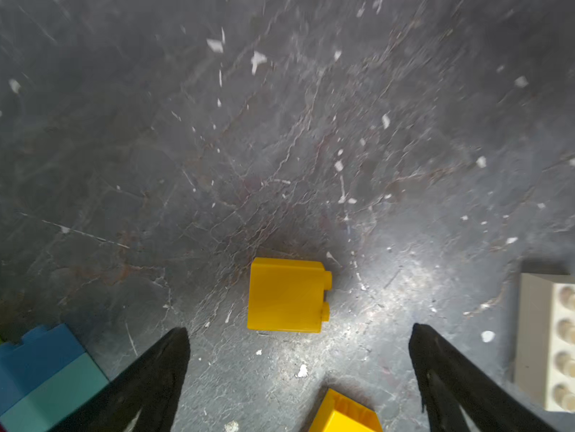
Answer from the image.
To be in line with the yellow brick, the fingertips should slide 0.6 cm to the left.
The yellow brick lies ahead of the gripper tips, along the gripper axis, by 2.6 cm.
